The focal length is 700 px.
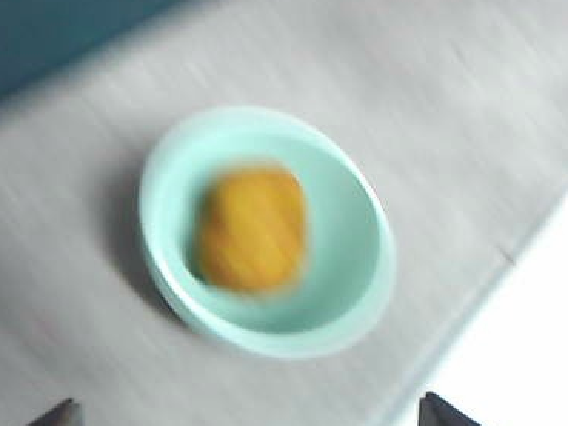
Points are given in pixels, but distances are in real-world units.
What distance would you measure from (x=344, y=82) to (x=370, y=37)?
49 mm

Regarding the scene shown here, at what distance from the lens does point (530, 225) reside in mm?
463

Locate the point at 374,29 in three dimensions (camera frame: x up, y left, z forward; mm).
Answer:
(125, -62, 489)

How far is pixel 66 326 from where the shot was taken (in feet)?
1.036

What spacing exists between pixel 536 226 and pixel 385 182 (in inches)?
4.37

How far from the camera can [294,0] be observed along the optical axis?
471mm

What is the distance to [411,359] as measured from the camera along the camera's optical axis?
1.252 ft

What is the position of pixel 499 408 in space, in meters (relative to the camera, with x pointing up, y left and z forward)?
(-0.109, -0.119, 0.389)

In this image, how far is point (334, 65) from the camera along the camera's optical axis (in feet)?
1.504

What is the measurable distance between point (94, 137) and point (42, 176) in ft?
0.120

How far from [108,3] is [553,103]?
12.76 inches

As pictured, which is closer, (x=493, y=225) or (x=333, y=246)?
(x=333, y=246)

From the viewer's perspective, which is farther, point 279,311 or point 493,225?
point 493,225

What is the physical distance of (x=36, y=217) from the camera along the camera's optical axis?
0.334 meters

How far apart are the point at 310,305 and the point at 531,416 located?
15.2 cm

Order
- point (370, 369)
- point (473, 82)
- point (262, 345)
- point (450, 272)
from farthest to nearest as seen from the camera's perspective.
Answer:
1. point (473, 82)
2. point (450, 272)
3. point (370, 369)
4. point (262, 345)

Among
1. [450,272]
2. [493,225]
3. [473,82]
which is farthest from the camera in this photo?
[473,82]

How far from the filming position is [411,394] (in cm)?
37.3

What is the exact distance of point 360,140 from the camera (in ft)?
1.439

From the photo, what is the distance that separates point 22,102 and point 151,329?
136mm

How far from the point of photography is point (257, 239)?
32.8 centimetres

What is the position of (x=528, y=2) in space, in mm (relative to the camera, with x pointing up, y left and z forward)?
(166, -192, 572)
